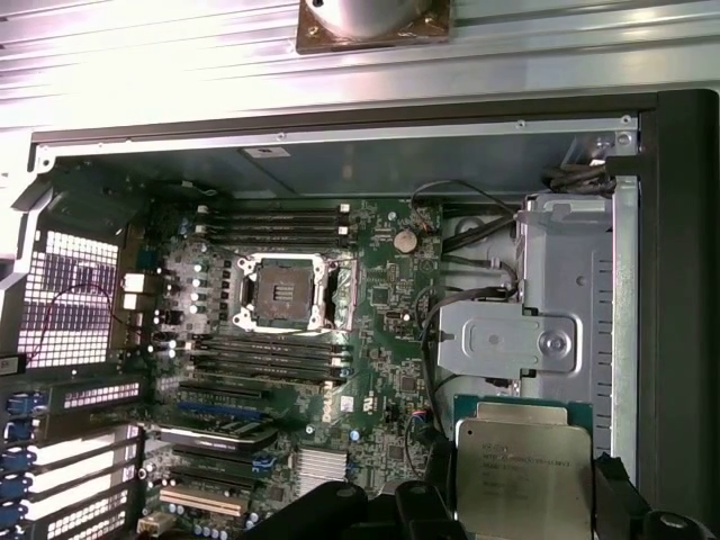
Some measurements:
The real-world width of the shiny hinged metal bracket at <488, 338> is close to 4.6cm.
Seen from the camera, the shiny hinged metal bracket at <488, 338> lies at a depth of 28.3cm.
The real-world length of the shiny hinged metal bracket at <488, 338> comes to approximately 8.0cm.
